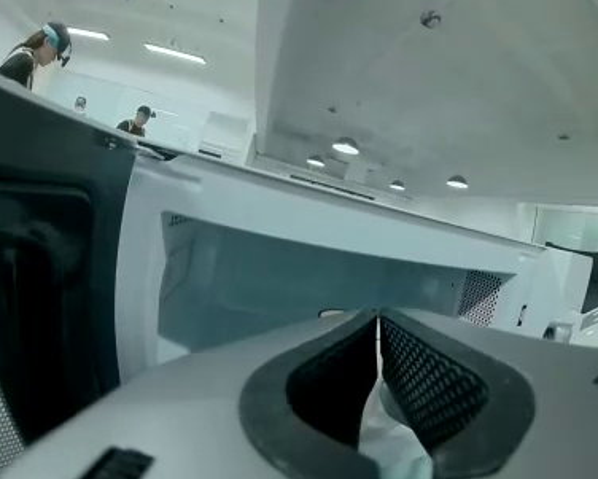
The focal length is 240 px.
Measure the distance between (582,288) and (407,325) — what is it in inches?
10.69

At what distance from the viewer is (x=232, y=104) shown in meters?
4.588

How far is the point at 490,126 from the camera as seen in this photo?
3.209 meters

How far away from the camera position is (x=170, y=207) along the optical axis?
0.126m

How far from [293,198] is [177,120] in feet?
17.407

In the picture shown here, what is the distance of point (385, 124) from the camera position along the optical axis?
452.1cm

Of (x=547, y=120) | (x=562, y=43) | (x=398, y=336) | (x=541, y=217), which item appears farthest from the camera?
(x=541, y=217)

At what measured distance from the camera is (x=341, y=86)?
3.713m

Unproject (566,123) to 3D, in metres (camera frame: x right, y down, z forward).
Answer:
(4.429, -1.843, 2.100)

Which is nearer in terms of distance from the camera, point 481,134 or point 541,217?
point 481,134

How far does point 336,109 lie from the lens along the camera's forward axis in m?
4.487

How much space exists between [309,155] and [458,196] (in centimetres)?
444.6

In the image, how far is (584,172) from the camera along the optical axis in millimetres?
2677

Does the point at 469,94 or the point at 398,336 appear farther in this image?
the point at 469,94

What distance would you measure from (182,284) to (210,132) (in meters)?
5.090

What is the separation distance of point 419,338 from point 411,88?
4.305 m

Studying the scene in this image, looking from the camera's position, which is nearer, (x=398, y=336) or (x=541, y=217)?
(x=398, y=336)

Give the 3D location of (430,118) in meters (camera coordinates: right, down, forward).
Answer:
(2.444, -2.321, 3.745)

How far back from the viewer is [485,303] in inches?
7.82

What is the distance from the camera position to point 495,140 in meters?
3.520

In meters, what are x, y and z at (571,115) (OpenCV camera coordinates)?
(4.274, -1.878, 1.895)

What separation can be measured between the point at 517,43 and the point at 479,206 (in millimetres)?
4694

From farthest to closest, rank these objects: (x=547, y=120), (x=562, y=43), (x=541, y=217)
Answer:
(x=541, y=217) > (x=547, y=120) > (x=562, y=43)
